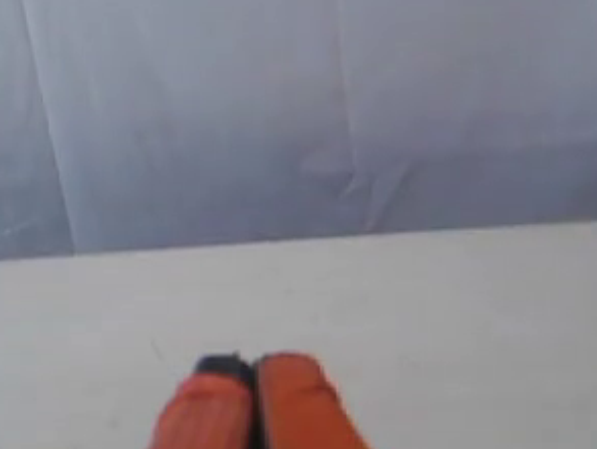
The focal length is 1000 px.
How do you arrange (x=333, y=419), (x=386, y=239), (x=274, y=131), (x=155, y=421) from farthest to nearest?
(x=274, y=131) > (x=386, y=239) > (x=155, y=421) > (x=333, y=419)

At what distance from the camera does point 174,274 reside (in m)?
0.690

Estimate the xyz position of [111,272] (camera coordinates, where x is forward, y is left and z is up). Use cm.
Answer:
(70.3, 13.1, -3.3)

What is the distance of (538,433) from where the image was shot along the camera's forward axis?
496 millimetres

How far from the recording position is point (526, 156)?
79.6 cm

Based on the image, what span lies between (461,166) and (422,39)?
4.25 inches

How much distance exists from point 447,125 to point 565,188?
4.24 inches

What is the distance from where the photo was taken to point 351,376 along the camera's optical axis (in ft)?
1.822

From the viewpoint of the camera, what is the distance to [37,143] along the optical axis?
825 mm

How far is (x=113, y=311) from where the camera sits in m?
0.649

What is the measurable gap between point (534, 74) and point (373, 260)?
210 mm

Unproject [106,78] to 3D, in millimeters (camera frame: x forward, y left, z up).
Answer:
(797, 154, 117)

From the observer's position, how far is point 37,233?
0.860m

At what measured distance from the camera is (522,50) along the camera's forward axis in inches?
30.01

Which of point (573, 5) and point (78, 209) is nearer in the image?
point (573, 5)

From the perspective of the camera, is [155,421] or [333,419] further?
[155,421]

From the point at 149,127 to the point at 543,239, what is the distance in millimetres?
324

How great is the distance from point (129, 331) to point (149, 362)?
0.144ft

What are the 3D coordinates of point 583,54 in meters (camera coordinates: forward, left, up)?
(0.761, -0.215, 0.129)

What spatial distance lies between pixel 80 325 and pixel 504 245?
0.284 metres

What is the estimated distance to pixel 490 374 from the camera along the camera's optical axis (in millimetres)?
545

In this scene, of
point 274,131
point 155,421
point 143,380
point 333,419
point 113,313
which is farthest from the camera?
point 274,131

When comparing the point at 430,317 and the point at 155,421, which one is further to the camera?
the point at 430,317
